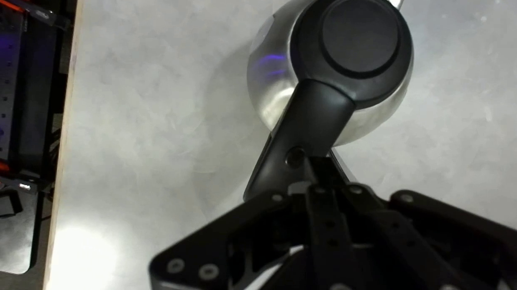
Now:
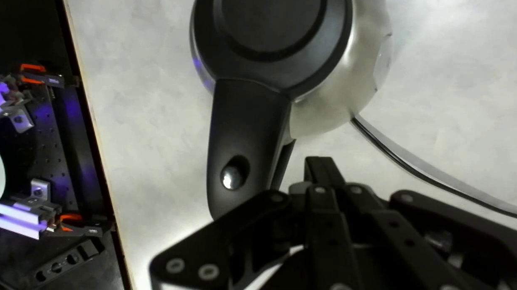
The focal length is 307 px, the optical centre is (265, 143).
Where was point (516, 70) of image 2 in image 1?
[447, 145]
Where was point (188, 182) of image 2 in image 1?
[157, 162]
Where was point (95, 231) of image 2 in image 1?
[28, 187]
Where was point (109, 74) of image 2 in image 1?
[109, 31]
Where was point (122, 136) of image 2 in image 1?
[100, 96]
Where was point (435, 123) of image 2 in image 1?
[386, 167]
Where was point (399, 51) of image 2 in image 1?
hidden
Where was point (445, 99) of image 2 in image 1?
[397, 151]
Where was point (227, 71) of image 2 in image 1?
[315, 73]
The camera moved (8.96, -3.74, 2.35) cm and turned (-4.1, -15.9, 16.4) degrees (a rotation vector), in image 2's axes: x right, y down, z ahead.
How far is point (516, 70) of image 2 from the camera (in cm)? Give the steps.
Match in image 1: (447, 145)
Lens distortion: small
With the camera's turn undone = (447, 145) rotated by (4.1, 15.9, -16.4) degrees = (578, 42)
Parallax in x = 578 − 516 = 62 px
Pixels from centre = 578 − 265 = 313 px
Depth = (focal length × move right − pixels from centre × move ahead) / parallax = (307 × 8.96 − 313 × 2.35) / 62 = (2750.72 − 735.55) / 62 = 2015.17 / 62 = 32.5 cm
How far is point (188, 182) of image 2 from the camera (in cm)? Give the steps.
Match in image 1: (157, 162)
Lens distortion: small
With the camera's turn undone = (157, 162) rotated by (4.1, 15.9, -16.4) degrees = (252, 156)
Parallax in x = 252 − 188 = 64 px
Pixels from centre = 252 − 265 = -13 px
Depth = (focal length × move right − pixels from centre × move ahead) / parallax = (307 × 8.96 − (-13) × 2.35) / 64 = (2750.72 − (-30.55)) / 64 = 2781.27 / 64 = 43.5 cm
